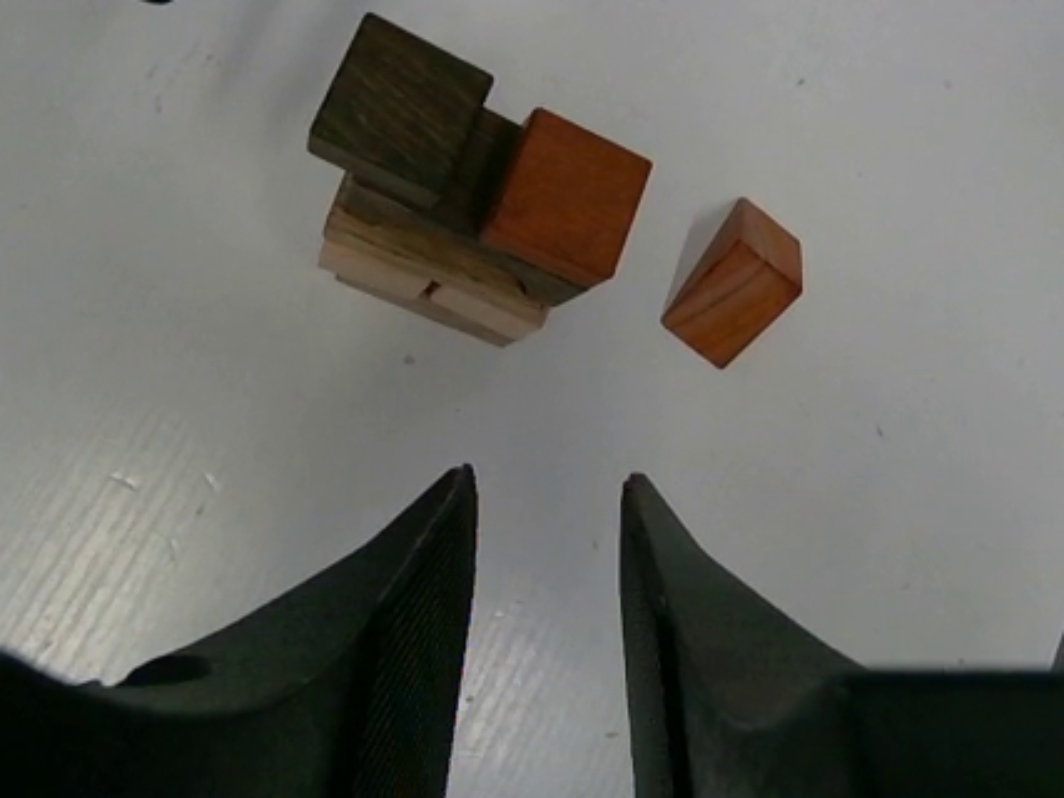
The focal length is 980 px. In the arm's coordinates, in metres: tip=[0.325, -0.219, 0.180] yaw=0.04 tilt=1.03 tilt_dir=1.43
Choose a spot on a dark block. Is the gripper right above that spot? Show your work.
Dark block: pixel (399, 108)
Spot straight below the gripper: (413, 489)
Offset right in the picture ≈ -0.019 m
Offset up in the picture ≈ 0.079 m
Picture right, in the arm's axes = (cos(yaw), sin(yaw)) = (cos(0.04), sin(0.04)) = (0.999, 0.040)
Picture up, in the arm's axes = (-sin(yaw), cos(yaw)) = (-0.040, 0.999)
Move = offset right * picture right + offset up * picture up = -0.019 * (0.999, 0.040) + 0.079 * (-0.040, 0.999) = (-0.022, 0.078) m
Target = tip + move = (0.325, -0.219) + (-0.022, 0.078) = (0.303, -0.141) m
Length of the move = sqrt((-0.022)^2 + 0.078^2) = 0.081 m
Lined up (within 0.02 m)? 0.081 >= 0.02, so no
